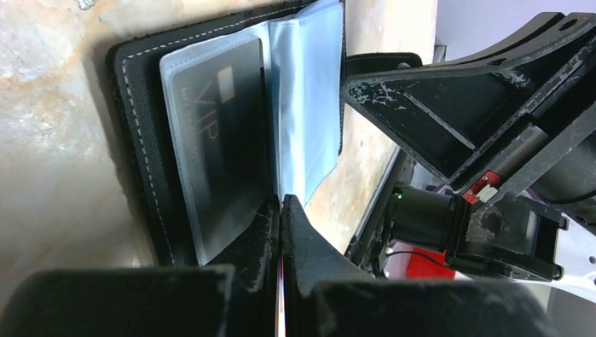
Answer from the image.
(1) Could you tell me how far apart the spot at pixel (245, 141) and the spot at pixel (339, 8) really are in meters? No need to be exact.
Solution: 0.09 m
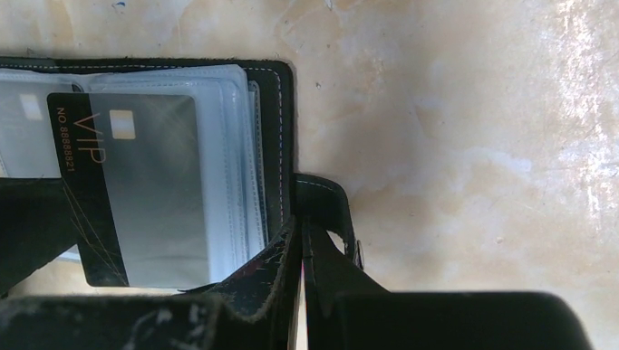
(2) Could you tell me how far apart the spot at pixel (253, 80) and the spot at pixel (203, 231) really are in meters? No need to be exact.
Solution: 0.06 m
